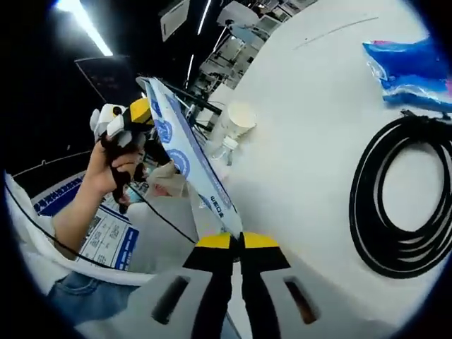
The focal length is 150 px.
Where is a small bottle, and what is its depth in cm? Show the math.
Position in the image: (220, 159)
Opposite edges: (213, 151), (231, 162)
Apparent span = sqrt((231 - 213)^2 + (162 - 151)^2) = 21 px
Real span ≈ 4.7 cm
Depth = focal length * real span / apparent span = 150 * 4.7 / 21 = 33.6 cm
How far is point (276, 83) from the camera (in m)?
0.31
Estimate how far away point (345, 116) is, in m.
0.12
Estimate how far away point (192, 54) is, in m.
4.17
